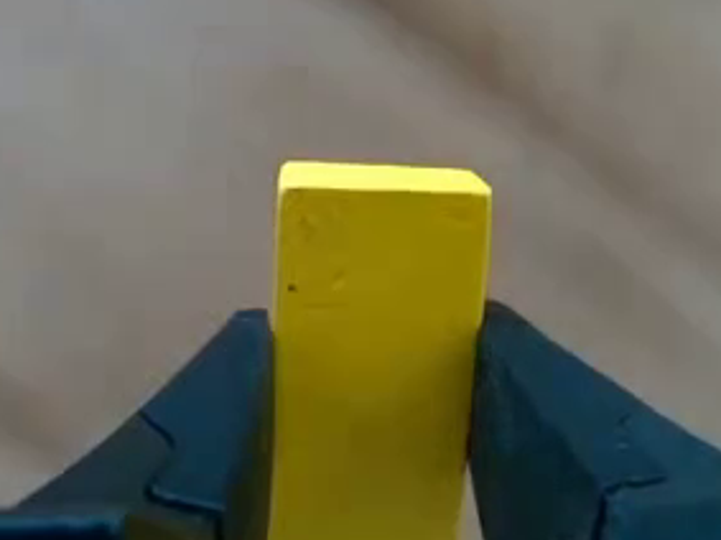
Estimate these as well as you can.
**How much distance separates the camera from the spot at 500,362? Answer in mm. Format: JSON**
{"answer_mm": 89}

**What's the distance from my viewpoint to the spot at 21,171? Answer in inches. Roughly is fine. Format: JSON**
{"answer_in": 6}

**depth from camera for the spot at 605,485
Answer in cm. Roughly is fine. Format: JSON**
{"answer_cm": 7}

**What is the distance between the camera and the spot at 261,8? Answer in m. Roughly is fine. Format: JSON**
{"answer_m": 0.14}

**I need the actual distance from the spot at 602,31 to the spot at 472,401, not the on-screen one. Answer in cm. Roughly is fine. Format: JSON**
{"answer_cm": 8}

